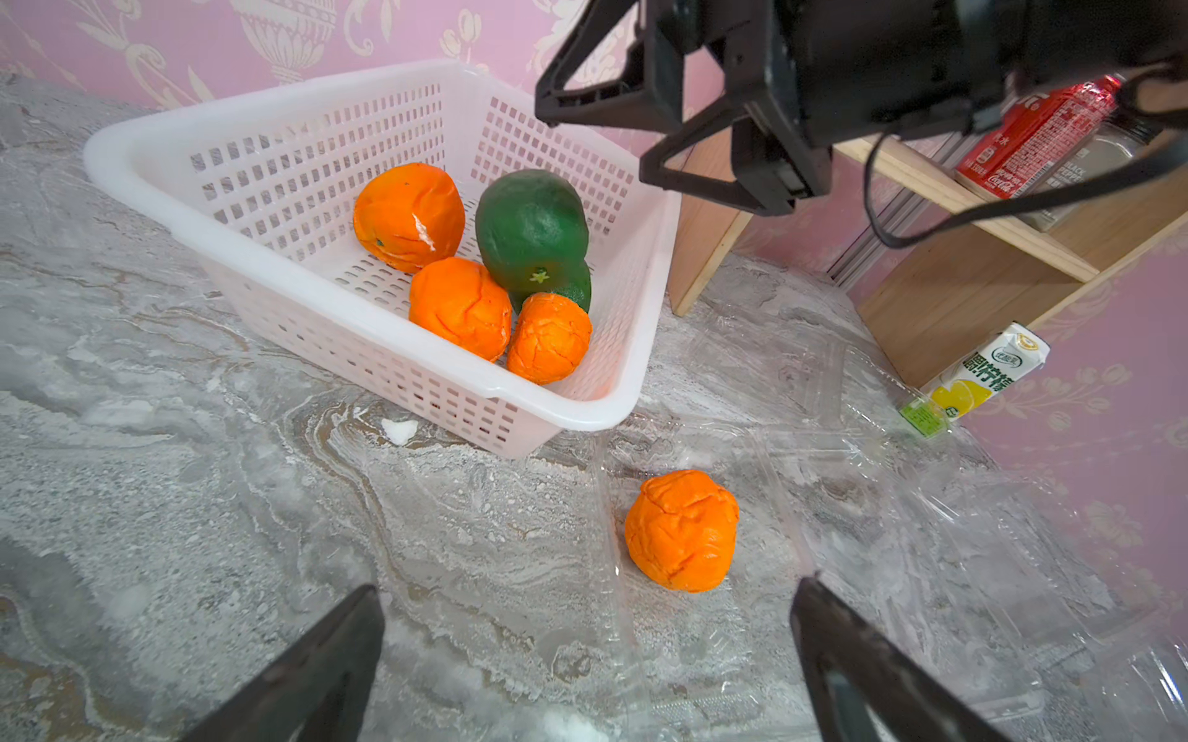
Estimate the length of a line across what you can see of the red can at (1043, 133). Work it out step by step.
True span ≈ 6.7 cm
Endpoints: (1016, 104), (1065, 156)
Span in the image = sqrt((1065 - 1016)^2 + (156 - 104)^2) = 71 px
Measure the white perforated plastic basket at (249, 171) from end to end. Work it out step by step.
True span ≈ 26.4 cm
Endpoints: (183, 109), (651, 344)
Span in the image = sqrt((651 - 183)^2 + (344 - 109)^2) = 524 px
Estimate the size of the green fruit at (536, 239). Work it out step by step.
True span ≈ 7.0 cm
Endpoints: (477, 239), (588, 239)
Span in the image = 588 - 477 = 111 px
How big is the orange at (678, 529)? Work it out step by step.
True span ≈ 6.3 cm
Endpoints: (626, 521), (736, 538)
Span in the image = sqrt((736 - 626)^2 + (538 - 521)^2) = 111 px
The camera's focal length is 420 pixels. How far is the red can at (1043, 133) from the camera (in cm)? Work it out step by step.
Depth = focal length * true span / span in the image = 420 * 6.7 / 71 = 39.6 cm
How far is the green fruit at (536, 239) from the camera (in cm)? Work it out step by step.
Depth = focal length * true span / span in the image = 420 * 7.0 / 111 = 26.5 cm
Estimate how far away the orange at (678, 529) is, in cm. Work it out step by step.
Depth = focal length * true span / span in the image = 420 * 6.3 / 111 = 23.8 cm
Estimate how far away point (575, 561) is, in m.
0.251
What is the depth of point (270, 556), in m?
0.197
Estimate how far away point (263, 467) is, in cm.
21.9
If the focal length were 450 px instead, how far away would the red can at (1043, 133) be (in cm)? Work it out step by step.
Depth = focal length * true span / span in the image = 450 * 6.7 / 71 = 42.5 cm
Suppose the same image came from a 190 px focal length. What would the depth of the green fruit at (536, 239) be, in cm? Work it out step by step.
Depth = focal length * true span / span in the image = 190 * 7.0 / 111 = 12.0 cm
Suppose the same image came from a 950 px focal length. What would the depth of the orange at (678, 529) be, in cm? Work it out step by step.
Depth = focal length * true span / span in the image = 950 * 6.3 / 111 = 53.9 cm
